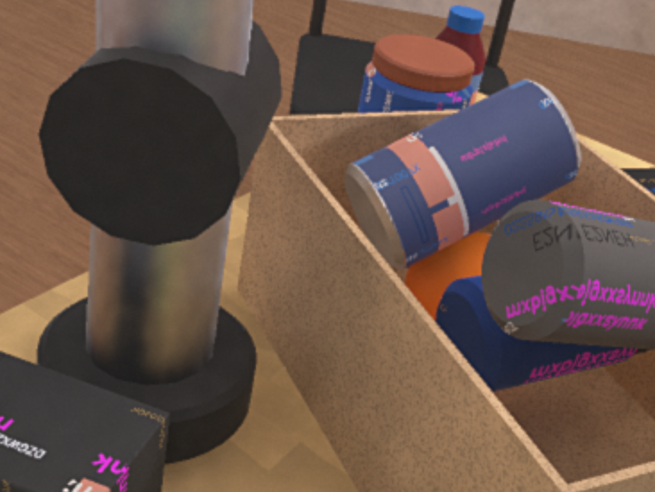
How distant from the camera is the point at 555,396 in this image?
0.58 metres

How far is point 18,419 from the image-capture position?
1.333 ft

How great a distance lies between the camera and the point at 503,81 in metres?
2.01

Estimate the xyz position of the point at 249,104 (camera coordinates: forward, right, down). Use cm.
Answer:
(42.1, -3.3, -6.0)

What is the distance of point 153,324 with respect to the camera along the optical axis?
18.46 inches

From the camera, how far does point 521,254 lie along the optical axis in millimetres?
423

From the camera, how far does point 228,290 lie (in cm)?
62.6

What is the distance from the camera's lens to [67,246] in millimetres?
2074

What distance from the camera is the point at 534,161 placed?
21.07 inches

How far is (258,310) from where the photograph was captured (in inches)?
23.62
